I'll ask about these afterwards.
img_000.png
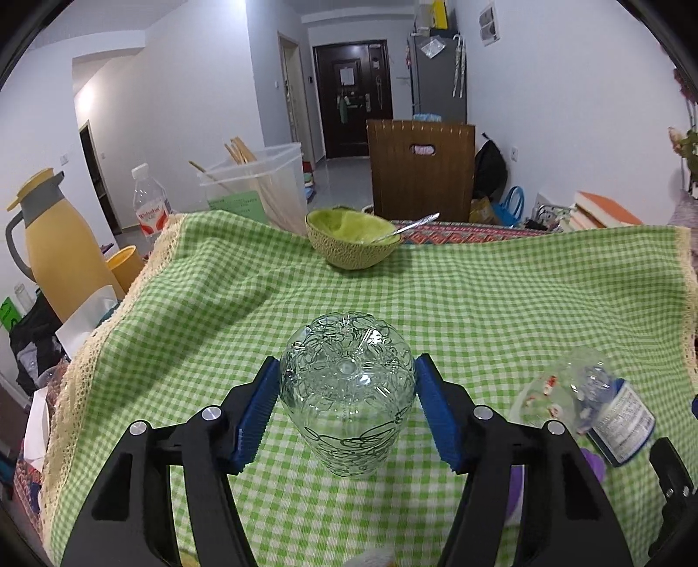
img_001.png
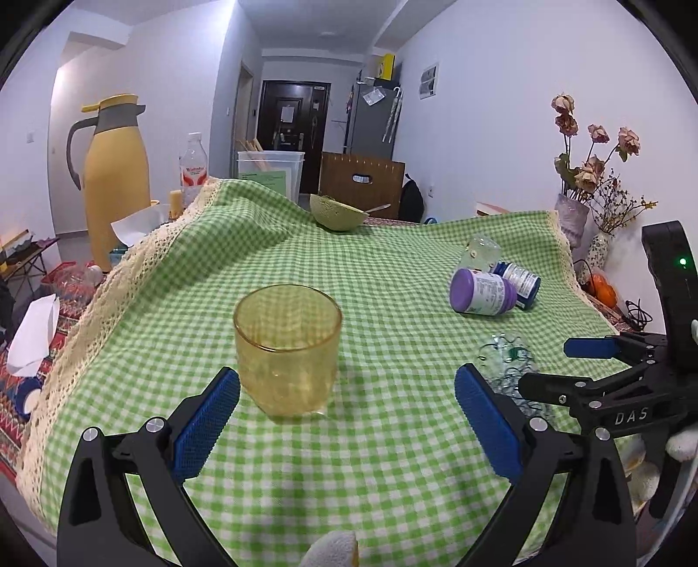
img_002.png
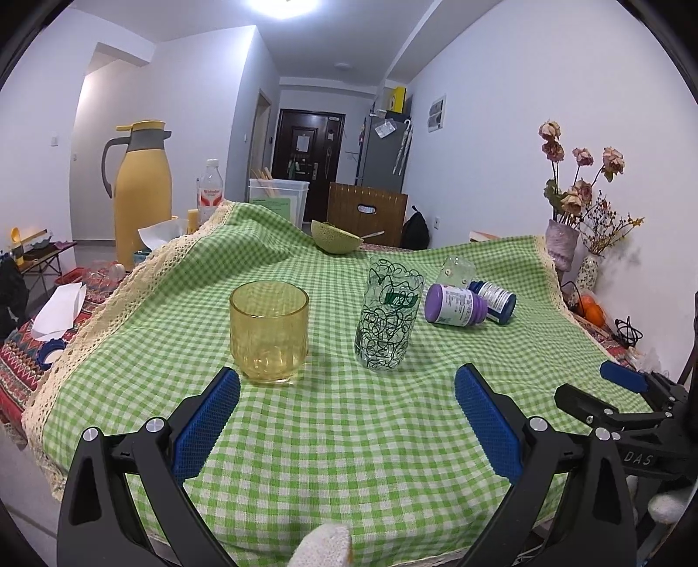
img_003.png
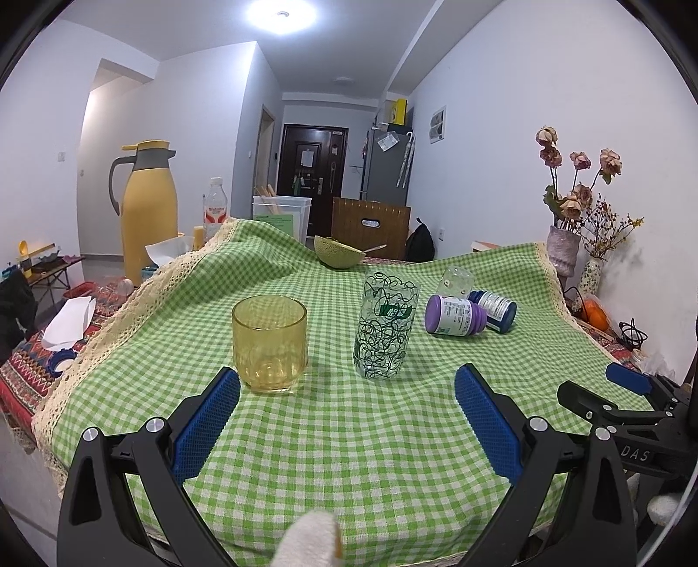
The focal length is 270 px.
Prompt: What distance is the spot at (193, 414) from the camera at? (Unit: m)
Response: about 0.073 m

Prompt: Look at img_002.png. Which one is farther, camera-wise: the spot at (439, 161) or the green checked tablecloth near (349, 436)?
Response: the spot at (439, 161)

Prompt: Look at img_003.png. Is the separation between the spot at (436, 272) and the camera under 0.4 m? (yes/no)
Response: no

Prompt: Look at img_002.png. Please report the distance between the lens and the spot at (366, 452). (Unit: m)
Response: about 0.189 m

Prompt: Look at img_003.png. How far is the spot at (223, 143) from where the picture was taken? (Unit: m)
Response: about 2.286 m

